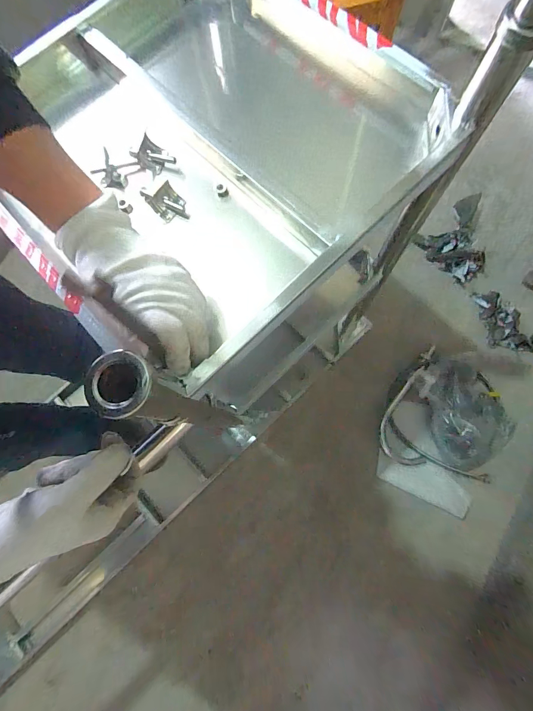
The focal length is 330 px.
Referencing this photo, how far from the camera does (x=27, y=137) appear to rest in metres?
0.230

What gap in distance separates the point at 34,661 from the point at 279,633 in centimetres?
65.7

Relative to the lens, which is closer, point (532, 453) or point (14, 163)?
point (14, 163)

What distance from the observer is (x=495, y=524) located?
86.9 centimetres

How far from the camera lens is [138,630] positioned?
0.827 metres

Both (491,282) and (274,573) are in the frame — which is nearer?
(274,573)

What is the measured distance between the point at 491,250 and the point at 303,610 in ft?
3.758

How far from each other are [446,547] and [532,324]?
26.24 inches

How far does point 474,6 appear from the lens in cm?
138.4

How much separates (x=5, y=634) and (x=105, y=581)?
250 mm

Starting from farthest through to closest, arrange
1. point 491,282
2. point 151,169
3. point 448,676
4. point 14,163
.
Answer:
1. point 491,282
2. point 448,676
3. point 151,169
4. point 14,163

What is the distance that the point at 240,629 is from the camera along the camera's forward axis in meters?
0.790

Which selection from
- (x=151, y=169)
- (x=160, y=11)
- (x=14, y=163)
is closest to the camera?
(x=14, y=163)

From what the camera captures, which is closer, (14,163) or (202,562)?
(14,163)

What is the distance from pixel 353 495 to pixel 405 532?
194mm

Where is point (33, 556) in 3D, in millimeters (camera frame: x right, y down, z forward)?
(-165, 142, 233)

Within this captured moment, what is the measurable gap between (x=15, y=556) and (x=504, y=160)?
1517 mm

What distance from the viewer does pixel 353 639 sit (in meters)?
0.829

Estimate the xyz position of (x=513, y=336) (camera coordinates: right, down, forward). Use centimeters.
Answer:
(70.5, -5.5, 94.4)

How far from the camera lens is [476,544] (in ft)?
2.873

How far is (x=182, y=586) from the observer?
85.3 centimetres

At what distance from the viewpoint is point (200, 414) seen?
89.4 cm

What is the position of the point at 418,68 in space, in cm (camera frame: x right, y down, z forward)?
(15.5, -29.2, 33.7)
